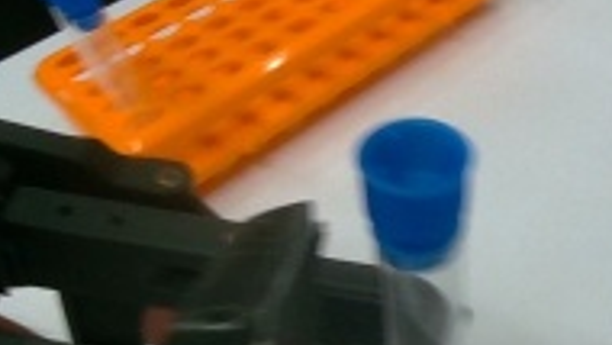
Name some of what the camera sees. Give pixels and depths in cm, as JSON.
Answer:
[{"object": "tube", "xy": [417, 182], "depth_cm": 10.3}]

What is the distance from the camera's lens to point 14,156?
0.154 m

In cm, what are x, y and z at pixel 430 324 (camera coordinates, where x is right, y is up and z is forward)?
(2.1, -2.6, 11.6)

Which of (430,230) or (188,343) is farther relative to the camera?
(430,230)

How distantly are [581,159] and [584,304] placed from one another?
8.1 centimetres

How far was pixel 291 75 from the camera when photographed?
0.350 m

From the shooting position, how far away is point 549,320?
0.242 m

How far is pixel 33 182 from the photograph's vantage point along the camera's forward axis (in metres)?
0.156

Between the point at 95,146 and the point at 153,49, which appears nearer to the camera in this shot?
the point at 95,146

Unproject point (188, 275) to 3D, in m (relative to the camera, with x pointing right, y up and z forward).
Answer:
(-0.023, -0.021, 0.145)

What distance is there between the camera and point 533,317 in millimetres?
244

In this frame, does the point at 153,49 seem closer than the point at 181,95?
No

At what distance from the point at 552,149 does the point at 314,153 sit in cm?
11.7

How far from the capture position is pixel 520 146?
31.7 cm

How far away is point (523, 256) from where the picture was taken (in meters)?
0.267

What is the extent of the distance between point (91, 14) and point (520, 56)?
0.700 ft

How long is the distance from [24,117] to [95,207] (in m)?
0.346

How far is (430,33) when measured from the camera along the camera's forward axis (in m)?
0.409
